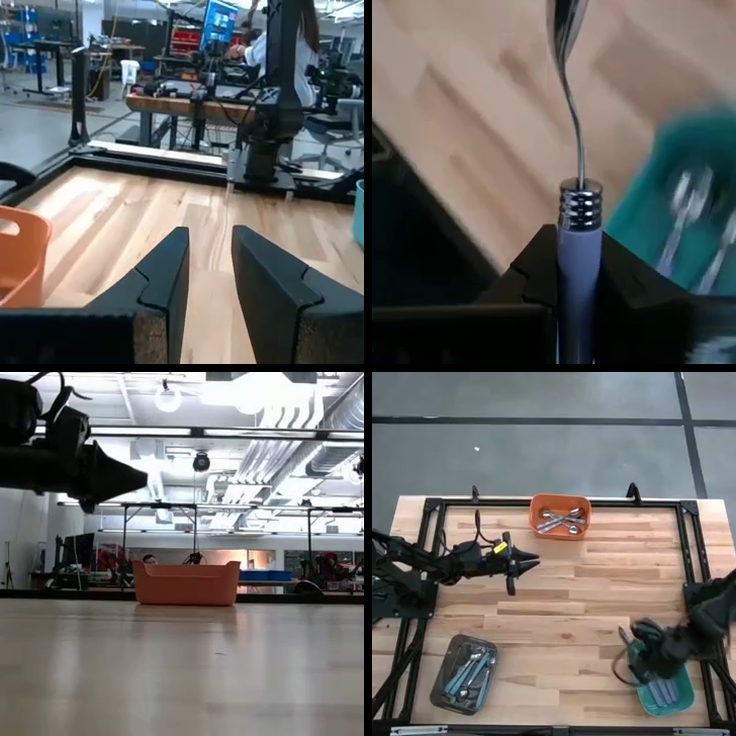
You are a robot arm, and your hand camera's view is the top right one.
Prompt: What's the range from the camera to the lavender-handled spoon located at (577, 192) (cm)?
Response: 7.4cm

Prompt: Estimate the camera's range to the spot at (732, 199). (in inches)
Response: 8.5in

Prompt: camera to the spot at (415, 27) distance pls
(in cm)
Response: 29.2cm

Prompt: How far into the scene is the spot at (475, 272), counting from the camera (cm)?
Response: 31.9cm

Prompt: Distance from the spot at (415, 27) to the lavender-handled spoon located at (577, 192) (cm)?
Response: 29.3cm

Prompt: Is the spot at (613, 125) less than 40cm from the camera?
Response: yes

